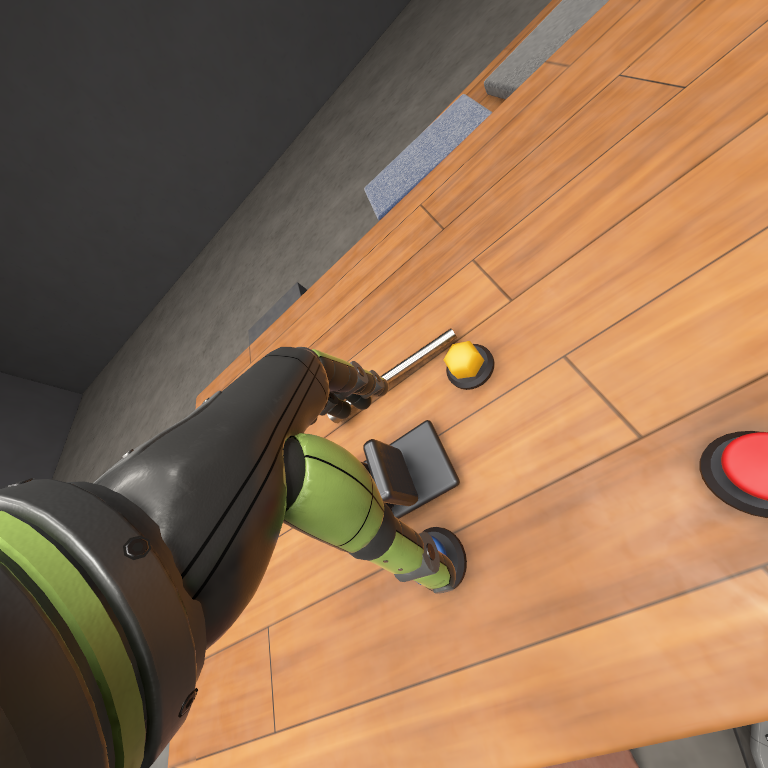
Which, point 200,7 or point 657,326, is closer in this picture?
point 657,326

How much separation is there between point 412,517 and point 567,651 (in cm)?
21.7

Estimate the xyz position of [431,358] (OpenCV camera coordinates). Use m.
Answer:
(0.083, -0.045, 0.552)

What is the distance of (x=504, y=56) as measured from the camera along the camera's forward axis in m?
1.223

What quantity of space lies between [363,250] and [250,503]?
822mm

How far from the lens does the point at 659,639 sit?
285mm

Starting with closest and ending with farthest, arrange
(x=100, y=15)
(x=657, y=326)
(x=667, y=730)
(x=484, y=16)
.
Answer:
1. (x=667, y=730)
2. (x=657, y=326)
3. (x=484, y=16)
4. (x=100, y=15)

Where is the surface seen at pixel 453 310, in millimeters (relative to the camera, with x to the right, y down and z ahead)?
(124, -131, 564)

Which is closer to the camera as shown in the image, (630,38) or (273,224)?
(630,38)

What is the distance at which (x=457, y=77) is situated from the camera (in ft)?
7.722

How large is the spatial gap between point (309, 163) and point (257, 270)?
1.410 m

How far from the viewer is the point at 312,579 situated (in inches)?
20.65

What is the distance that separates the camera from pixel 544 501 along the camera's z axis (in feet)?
1.231

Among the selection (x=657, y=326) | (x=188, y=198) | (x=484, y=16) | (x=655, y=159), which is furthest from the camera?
(x=188, y=198)

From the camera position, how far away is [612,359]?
0.390m

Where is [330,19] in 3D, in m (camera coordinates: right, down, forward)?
(-0.595, -4.056, 3.509)

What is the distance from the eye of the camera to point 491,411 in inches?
17.88

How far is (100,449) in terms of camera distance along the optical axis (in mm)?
4068

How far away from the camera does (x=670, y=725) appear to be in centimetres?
26.4

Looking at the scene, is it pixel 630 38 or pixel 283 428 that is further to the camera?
pixel 630 38

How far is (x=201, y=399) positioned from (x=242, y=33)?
15.033 feet

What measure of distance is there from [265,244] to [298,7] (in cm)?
256.4

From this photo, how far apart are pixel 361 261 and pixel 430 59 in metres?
3.196
